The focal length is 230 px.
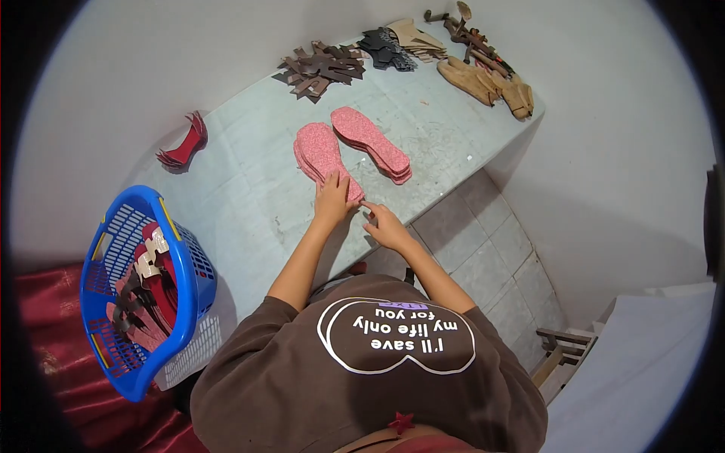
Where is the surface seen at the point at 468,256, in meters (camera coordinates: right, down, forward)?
(0.624, 0.206, 1.352)

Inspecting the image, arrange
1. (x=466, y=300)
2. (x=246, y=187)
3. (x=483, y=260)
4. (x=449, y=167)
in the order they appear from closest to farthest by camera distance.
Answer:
(x=466, y=300), (x=246, y=187), (x=449, y=167), (x=483, y=260)

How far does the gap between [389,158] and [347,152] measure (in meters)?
0.119

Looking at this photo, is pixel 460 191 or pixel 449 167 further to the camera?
pixel 460 191

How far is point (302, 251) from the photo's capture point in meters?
0.417

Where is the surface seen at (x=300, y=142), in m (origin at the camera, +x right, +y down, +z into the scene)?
(-0.177, -0.213, 0.566)

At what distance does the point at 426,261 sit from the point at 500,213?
128.4 cm

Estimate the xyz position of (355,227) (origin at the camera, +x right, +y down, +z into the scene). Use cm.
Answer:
(-3.3, 0.9, 57.4)

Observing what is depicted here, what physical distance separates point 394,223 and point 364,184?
0.171m

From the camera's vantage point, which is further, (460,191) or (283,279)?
(460,191)

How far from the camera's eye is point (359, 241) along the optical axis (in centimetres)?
56.8

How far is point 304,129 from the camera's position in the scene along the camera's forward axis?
574mm

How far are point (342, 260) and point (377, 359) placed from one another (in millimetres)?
382

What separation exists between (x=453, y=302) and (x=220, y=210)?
0.601 m

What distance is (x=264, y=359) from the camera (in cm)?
16.4

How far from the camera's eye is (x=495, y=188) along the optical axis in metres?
1.437

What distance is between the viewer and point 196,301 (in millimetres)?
322

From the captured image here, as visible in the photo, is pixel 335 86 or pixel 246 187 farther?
pixel 335 86

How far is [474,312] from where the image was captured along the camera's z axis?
0.356 metres

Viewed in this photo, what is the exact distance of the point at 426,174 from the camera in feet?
2.037

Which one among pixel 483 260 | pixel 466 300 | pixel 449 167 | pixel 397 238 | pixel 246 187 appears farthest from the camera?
pixel 483 260

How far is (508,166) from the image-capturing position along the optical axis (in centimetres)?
128.8

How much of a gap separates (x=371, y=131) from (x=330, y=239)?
0.304m
